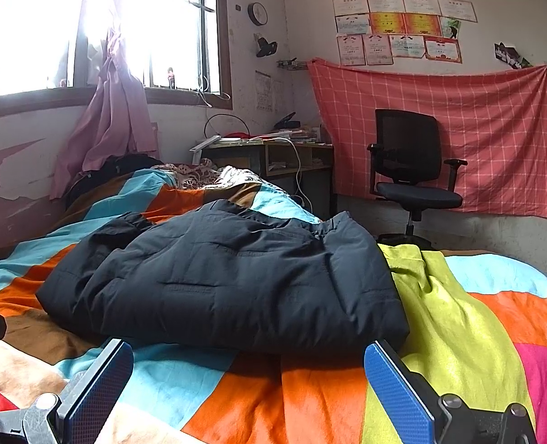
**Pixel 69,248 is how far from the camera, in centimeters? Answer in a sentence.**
From the viewpoint of this photo, pixel 69,248 is 48.4 centimeters away.

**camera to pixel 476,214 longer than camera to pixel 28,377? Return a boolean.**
true

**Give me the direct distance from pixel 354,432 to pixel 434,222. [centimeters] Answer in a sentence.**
Pixel 354,432 and pixel 434,222 are 190.3 centimeters apart.

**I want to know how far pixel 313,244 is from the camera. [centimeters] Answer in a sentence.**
The distance from the camera to pixel 313,244 is 39.6 centimeters.

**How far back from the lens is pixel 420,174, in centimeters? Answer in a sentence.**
The camera is separated from pixel 420,174 by 158.6 centimeters.

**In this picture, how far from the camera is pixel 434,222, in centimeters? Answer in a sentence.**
The z-distance from the camera to pixel 434,222 is 174.6 centimeters.

